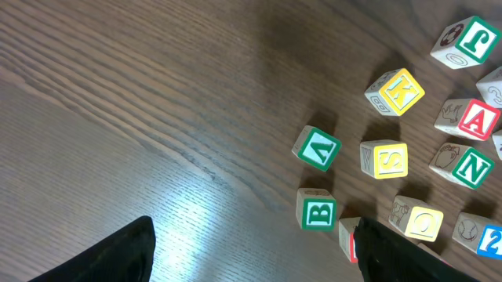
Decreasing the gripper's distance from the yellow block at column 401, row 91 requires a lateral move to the right.
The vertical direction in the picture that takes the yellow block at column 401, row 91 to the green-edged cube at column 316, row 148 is down.
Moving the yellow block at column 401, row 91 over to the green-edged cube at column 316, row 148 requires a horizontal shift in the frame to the left.
